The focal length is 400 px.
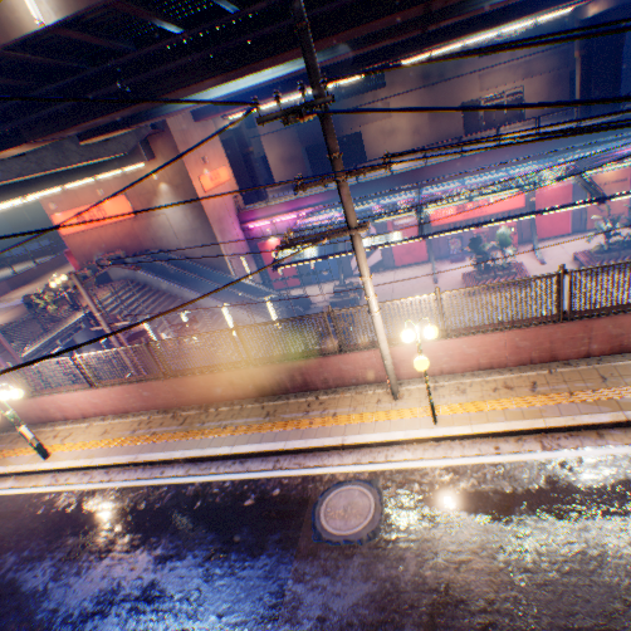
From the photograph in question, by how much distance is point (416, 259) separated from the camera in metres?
31.9

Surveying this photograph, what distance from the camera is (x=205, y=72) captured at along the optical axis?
1303cm

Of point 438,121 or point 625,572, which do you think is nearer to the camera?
point 625,572

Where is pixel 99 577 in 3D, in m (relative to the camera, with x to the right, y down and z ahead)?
(-4.08, 5.03, 7.75)

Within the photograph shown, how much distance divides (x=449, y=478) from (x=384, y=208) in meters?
26.2

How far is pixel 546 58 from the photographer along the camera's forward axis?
134 ft

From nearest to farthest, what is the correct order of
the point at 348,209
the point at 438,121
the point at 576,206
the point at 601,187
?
the point at 348,209 < the point at 576,206 < the point at 601,187 < the point at 438,121

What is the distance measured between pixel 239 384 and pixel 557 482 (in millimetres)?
7776

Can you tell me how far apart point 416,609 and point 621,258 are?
24947 millimetres

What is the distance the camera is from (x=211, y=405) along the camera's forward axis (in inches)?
453

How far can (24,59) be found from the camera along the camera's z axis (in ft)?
38.4

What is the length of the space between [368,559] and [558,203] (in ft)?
96.6

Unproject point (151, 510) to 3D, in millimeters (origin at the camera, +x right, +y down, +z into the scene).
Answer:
(-3552, 4308, 8889)

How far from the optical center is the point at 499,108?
3.45m

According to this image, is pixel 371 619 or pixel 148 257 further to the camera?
pixel 148 257

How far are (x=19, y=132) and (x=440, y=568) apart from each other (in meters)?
18.4

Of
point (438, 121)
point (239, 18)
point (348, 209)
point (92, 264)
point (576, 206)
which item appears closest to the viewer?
point (348, 209)

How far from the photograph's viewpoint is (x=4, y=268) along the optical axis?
5350cm

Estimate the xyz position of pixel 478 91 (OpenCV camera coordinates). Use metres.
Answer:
(17.54, -23.77, 43.18)

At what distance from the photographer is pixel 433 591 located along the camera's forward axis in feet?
18.2

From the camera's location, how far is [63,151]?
65.0ft

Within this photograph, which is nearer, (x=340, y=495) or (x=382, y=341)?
(x=340, y=495)

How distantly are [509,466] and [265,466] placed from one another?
5.13m
